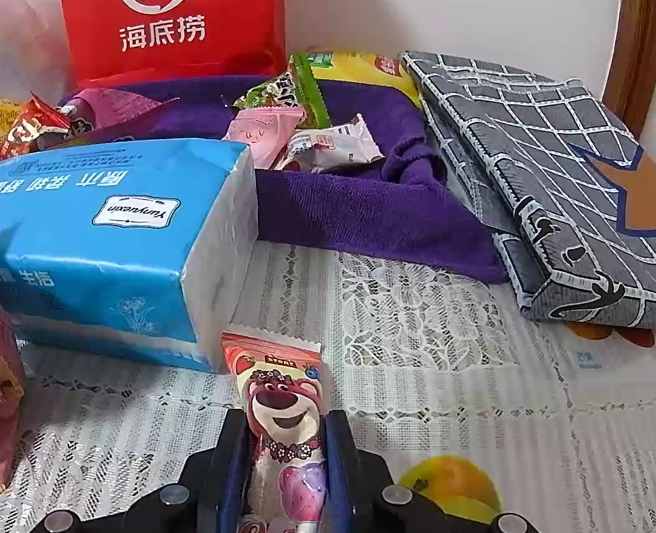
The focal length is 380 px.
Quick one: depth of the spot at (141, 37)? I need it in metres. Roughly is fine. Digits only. 0.30
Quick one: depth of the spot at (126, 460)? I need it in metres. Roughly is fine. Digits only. 0.10
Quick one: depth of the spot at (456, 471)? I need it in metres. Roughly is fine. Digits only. 0.11
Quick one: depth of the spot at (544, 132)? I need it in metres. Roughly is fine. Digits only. 0.31
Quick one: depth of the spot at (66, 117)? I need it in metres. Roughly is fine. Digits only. 0.20
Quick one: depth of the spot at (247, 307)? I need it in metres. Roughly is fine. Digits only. 0.16
